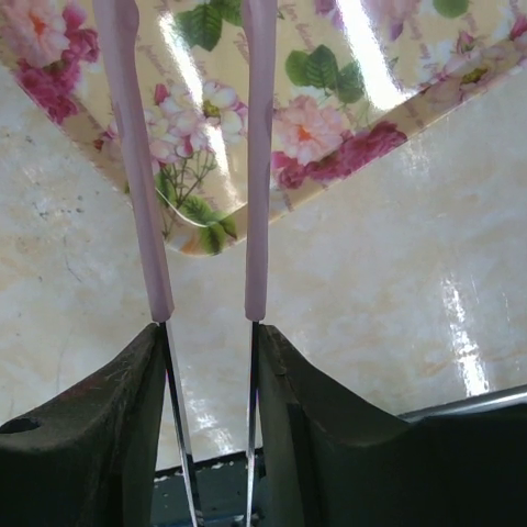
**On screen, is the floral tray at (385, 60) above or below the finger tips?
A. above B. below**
A.

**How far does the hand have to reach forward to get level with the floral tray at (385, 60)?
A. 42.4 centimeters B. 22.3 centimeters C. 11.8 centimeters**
C.

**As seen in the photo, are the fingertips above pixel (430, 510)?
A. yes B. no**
A.

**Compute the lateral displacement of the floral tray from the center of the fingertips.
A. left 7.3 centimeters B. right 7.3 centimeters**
B.

